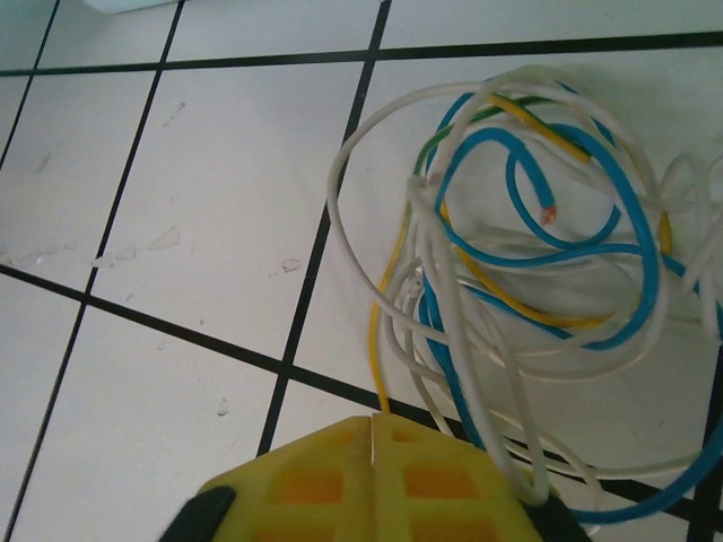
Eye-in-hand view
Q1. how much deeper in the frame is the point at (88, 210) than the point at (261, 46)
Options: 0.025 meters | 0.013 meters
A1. 0.025 meters

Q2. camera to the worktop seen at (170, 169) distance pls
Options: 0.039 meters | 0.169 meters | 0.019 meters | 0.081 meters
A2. 0.169 meters

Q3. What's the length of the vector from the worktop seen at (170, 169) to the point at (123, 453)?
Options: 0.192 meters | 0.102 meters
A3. 0.102 meters

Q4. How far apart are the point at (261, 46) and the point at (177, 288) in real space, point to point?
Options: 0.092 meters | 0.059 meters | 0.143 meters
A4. 0.092 meters

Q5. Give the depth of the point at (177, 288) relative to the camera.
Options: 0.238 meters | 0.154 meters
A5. 0.154 meters

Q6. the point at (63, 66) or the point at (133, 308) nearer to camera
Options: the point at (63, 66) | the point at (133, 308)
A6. the point at (133, 308)

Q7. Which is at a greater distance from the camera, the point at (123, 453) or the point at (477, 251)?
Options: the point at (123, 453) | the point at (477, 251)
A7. the point at (123, 453)

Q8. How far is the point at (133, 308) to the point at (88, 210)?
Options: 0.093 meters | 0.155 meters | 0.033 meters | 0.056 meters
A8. 0.056 meters

